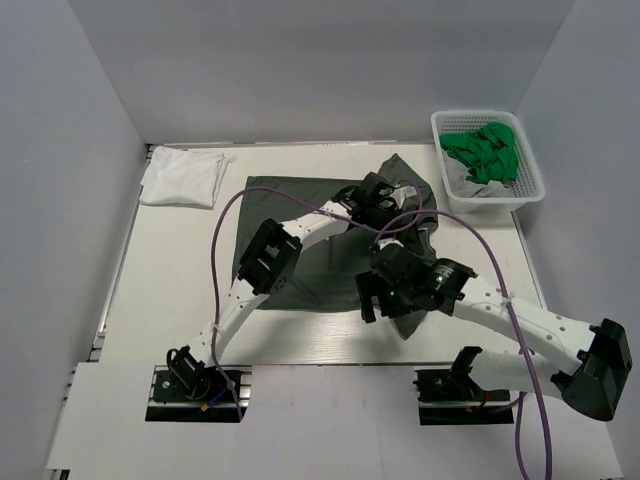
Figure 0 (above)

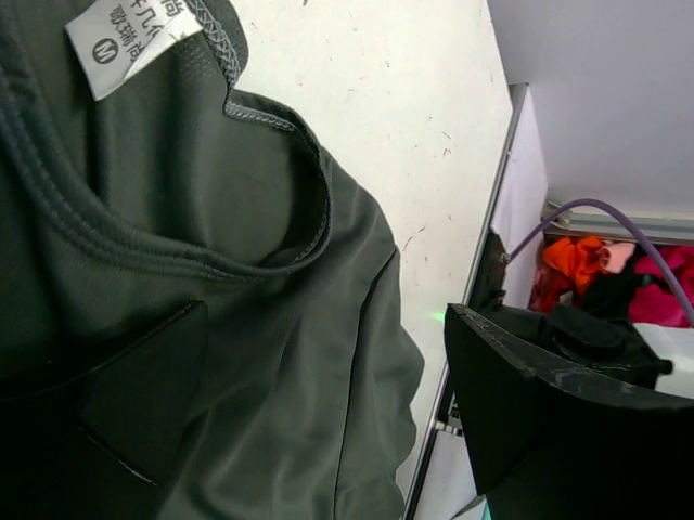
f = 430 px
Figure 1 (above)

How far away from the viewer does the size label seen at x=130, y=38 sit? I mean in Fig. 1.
11.0 cm

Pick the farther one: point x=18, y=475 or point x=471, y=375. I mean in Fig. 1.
Point x=471, y=375

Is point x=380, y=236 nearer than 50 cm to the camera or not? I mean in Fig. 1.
Yep

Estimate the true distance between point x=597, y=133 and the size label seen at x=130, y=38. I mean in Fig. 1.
58.4 cm

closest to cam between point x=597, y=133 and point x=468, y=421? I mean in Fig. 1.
Point x=468, y=421

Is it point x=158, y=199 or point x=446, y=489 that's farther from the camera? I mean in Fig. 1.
Point x=446, y=489

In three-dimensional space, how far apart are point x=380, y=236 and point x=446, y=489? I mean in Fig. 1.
32.5 cm

